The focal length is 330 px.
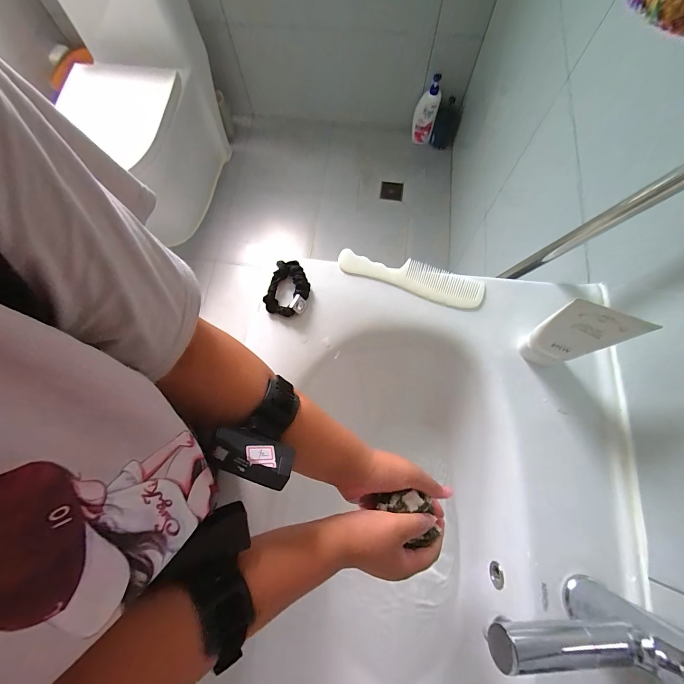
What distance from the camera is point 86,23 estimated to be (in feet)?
4.077

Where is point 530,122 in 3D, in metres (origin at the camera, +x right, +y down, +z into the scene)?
(0.687, -0.801, 1.205)

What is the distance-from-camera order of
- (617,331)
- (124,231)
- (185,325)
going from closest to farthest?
(124,231) → (185,325) → (617,331)

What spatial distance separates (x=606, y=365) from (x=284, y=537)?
0.416m

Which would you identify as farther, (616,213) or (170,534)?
(616,213)

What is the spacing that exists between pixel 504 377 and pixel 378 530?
11.03 inches

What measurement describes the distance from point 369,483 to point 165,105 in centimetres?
176.6

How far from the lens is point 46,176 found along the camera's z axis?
148 millimetres

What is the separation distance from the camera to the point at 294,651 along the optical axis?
0.542 metres

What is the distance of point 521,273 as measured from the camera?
1.740 feet

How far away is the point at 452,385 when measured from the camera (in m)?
0.515

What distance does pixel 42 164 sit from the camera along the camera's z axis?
0.480 ft

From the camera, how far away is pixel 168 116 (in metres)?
1.445

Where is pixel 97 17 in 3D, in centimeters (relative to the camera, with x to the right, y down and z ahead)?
(-89.2, -118.7, 120.9)

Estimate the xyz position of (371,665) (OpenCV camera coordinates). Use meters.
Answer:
(0.044, 0.482, 0.494)

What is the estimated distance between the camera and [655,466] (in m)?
0.374

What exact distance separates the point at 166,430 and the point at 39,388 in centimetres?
8.2

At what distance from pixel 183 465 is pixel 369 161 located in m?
1.686

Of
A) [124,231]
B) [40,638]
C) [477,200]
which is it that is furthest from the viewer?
[477,200]

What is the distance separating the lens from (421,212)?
156.0cm

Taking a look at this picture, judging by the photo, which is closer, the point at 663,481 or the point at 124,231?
the point at 124,231

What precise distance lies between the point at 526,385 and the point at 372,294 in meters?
0.249

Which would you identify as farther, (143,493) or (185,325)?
(185,325)
